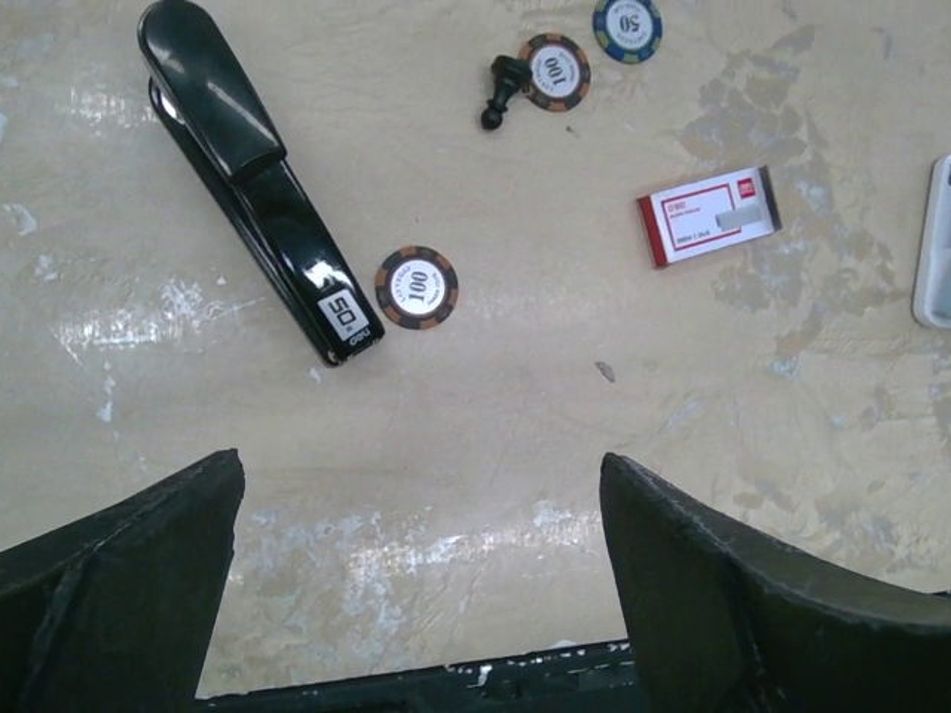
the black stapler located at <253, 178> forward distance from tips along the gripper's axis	127 millimetres.
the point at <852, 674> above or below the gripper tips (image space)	Below.
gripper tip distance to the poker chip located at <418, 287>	167 millimetres.
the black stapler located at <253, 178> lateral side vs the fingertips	Left.
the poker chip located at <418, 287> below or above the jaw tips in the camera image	Above.
